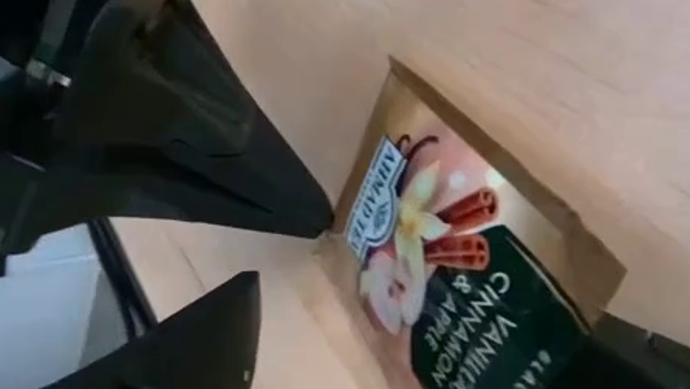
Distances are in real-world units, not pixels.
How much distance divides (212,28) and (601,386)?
0.494 feet

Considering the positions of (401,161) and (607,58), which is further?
(401,161)

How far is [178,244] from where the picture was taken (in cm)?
19.5

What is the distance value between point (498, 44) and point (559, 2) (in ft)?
0.04

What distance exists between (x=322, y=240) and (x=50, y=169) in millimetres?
68

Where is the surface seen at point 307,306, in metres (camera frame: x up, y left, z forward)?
(-0.032, 0.011, 0.142)

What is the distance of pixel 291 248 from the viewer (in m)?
0.15

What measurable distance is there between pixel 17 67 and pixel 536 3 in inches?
4.07

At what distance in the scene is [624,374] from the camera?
66 mm

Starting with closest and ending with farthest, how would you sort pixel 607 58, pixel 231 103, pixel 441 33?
pixel 607 58 → pixel 441 33 → pixel 231 103

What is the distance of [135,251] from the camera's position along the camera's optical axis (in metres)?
0.23

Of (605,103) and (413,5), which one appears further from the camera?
(413,5)

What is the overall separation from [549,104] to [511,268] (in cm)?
3.0

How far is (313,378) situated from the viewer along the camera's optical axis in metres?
0.14

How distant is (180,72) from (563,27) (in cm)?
9.1

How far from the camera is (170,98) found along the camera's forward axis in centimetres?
11.2

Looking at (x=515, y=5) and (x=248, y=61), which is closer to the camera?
(x=515, y=5)

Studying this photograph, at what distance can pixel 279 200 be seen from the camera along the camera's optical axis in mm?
137

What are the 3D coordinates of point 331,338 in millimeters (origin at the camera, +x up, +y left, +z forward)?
(-39, 4, 135)

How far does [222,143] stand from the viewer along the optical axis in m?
0.12

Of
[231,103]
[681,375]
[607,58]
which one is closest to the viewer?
[681,375]

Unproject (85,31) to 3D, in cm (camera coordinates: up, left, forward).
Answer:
(3.4, 5.4, 10.4)

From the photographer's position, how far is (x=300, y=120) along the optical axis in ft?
0.46
